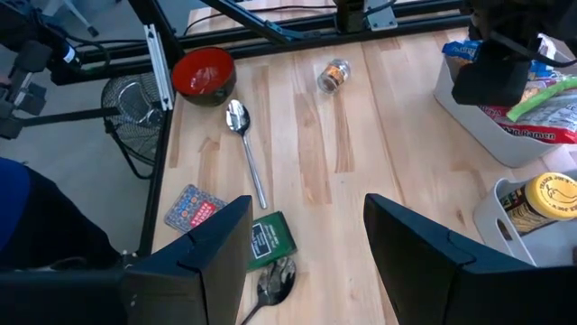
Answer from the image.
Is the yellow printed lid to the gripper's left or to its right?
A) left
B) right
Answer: B
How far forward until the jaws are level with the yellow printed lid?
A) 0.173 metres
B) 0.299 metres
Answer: A
